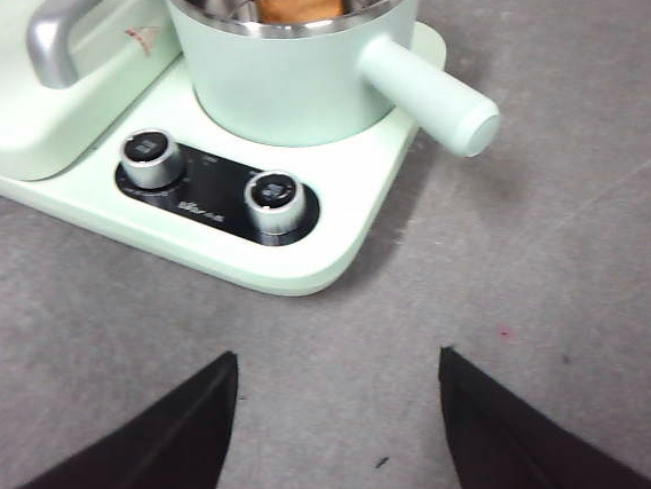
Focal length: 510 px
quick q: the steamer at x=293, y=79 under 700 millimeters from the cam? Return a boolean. True
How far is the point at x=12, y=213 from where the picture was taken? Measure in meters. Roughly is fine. About 0.38 meters.
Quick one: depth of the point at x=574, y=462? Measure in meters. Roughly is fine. About 0.07 meters.
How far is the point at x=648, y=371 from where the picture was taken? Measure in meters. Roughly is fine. About 0.30 meters.
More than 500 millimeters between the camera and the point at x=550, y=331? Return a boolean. False
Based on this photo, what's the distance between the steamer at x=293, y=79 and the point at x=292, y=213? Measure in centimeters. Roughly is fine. About 8 centimeters.
